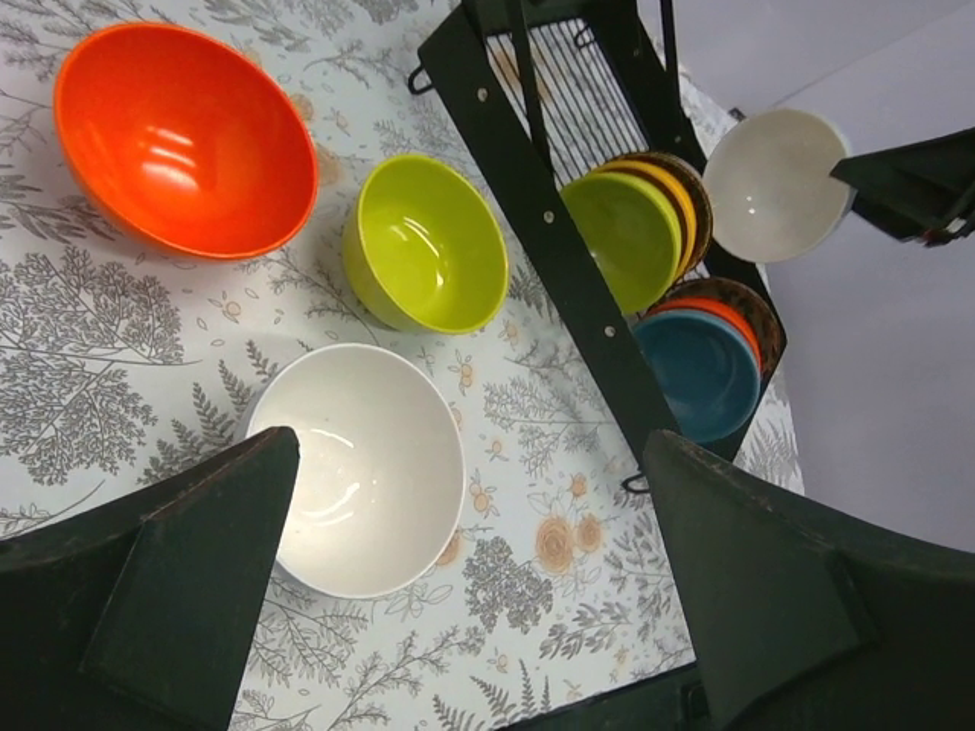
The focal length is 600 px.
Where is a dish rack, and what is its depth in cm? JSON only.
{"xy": [553, 87], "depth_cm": 57.7}
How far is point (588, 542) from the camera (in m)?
0.465
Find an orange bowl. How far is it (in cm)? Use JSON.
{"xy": [188, 145], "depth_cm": 29.2}
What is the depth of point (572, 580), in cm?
44.4
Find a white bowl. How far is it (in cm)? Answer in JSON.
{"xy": [374, 513], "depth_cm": 32.6}
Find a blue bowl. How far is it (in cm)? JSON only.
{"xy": [703, 361], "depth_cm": 48.7}
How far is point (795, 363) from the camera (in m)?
0.832
